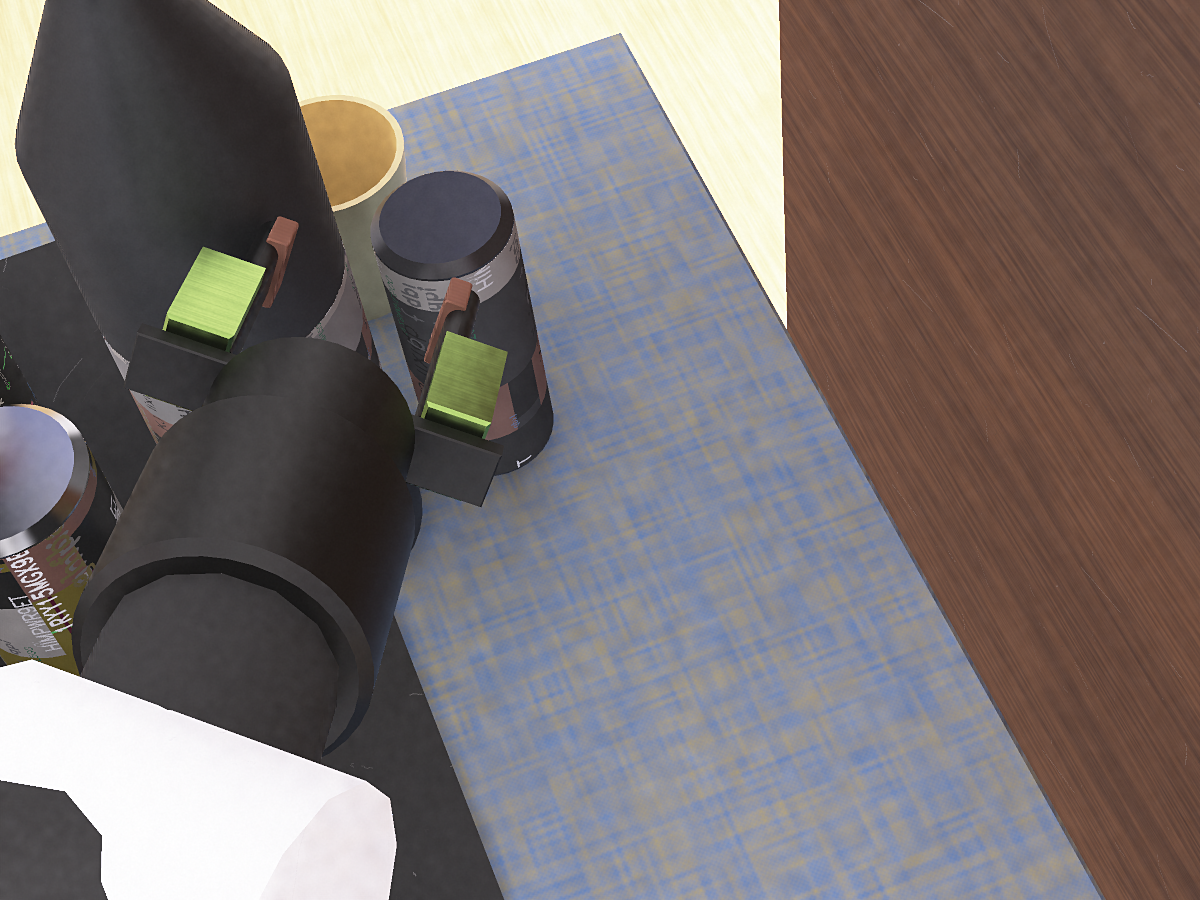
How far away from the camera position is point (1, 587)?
657mm

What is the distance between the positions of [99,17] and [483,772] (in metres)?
0.314

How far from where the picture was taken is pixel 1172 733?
2.613 feet

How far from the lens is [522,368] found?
743 mm

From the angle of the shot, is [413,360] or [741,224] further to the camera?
[741,224]

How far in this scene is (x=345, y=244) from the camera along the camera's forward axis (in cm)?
79.3

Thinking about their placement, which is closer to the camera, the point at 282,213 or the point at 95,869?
the point at 95,869

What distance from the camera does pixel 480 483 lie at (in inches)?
21.12

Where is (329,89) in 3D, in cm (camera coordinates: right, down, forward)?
(-26.1, -34.8, 183.9)

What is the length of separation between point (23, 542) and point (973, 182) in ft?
1.343

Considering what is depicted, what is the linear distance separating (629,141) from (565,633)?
263 millimetres

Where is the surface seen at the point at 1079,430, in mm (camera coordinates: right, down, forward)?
(196, -8, 780)

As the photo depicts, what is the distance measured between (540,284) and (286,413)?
388 mm

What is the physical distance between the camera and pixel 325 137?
2.700 feet

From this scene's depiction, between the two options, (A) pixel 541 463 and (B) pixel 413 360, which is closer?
(B) pixel 413 360

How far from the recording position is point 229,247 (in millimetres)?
587

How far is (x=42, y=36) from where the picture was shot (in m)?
0.555

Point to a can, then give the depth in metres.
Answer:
(480,252), 0.684 metres
